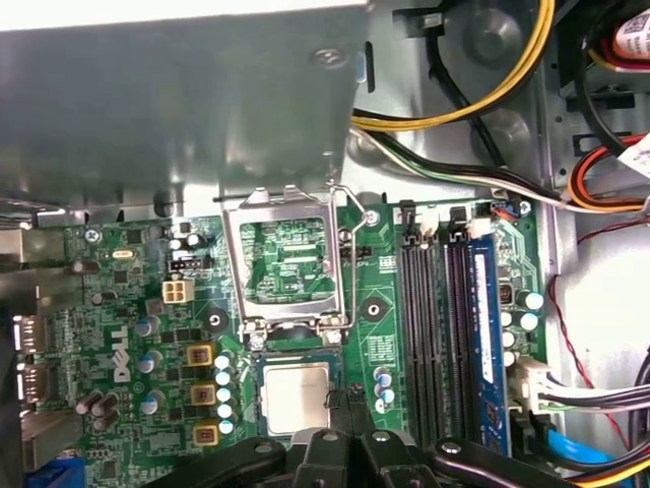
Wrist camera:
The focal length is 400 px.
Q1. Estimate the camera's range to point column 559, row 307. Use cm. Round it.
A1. 19 centimetres

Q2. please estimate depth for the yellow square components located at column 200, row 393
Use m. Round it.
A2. 0.18 metres

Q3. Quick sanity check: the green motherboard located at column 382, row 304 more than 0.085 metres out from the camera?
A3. yes

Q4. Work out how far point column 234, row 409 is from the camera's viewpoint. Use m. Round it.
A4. 0.19 metres

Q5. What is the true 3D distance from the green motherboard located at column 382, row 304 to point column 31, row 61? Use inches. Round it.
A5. 6 inches

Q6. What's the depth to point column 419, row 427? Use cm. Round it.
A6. 19 centimetres

